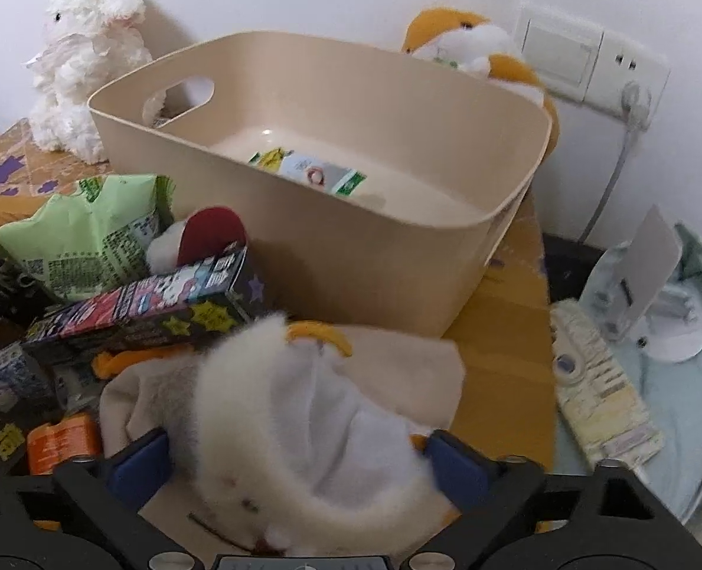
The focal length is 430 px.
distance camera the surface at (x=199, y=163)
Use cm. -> 21 cm, roughly.
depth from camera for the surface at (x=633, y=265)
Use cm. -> 34 cm.
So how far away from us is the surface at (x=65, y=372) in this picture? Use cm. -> 21 cm.
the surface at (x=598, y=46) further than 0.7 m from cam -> no
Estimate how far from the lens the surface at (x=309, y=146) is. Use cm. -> The camera is 42 cm from the surface at (x=309, y=146).
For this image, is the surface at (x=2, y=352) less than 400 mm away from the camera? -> yes
